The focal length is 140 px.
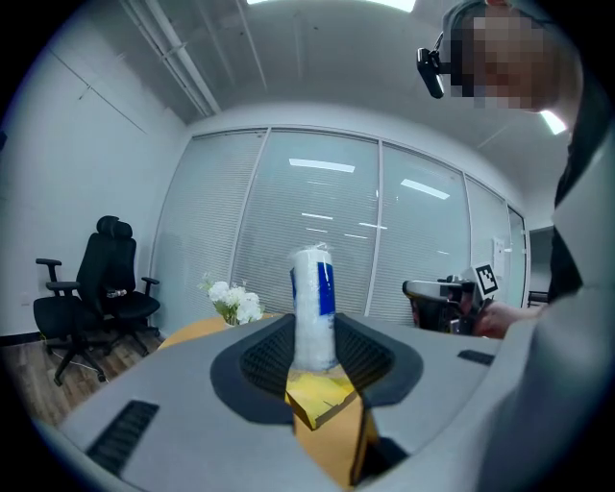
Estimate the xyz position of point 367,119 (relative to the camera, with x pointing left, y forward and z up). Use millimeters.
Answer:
(-621, 1191, 1331)

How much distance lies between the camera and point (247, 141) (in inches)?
47.75

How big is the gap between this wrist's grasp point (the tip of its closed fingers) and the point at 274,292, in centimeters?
104.0

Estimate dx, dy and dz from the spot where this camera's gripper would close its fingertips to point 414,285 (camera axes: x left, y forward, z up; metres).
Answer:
(-0.179, 0.109, -0.019)

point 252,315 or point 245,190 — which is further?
point 245,190

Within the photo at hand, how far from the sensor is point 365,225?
3.560ft

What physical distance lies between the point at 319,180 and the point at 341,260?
68.0 cm

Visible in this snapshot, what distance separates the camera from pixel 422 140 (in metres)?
1.155

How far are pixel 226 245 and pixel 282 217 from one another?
522 mm

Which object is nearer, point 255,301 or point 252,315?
point 252,315

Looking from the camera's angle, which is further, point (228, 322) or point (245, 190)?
point (245, 190)

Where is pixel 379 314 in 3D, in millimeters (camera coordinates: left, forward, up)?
(-546, 1002, -546)

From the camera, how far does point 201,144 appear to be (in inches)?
48.84

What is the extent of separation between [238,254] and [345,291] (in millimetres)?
882

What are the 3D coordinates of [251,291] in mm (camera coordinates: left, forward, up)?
(454, 1068, -370)

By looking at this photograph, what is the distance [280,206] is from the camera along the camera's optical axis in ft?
3.696

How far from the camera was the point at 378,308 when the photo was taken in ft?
3.303

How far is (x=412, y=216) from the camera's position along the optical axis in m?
1.075

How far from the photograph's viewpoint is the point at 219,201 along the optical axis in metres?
1.142

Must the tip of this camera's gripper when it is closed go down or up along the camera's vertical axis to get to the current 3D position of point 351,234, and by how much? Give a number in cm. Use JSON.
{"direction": "up", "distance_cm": 12.9}

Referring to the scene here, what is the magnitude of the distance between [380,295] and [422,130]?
1.921 meters

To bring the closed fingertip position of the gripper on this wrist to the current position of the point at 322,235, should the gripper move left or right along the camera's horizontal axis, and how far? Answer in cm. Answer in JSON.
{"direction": "right", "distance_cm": 9.4}

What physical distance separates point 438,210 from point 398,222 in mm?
499

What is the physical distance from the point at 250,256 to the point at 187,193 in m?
0.977

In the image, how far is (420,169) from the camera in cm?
112.3
